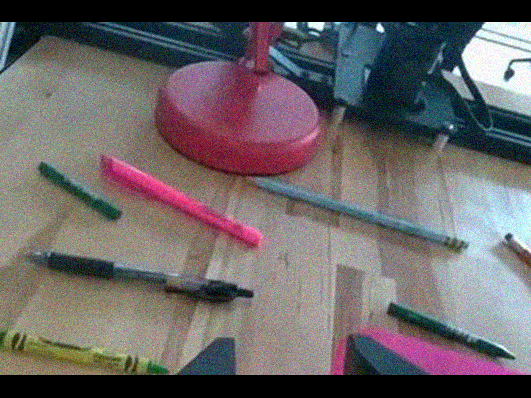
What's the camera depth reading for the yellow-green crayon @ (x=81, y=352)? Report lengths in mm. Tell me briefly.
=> 272 millimeters from the camera.
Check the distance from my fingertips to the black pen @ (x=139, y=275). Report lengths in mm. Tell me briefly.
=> Estimated at 220 millimeters.
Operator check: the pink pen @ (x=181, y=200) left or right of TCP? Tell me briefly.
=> From what I can see, left.
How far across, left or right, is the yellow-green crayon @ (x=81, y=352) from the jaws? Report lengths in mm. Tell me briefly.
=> Maybe 95 millimeters to the left.
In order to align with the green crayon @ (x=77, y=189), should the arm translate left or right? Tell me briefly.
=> Left.
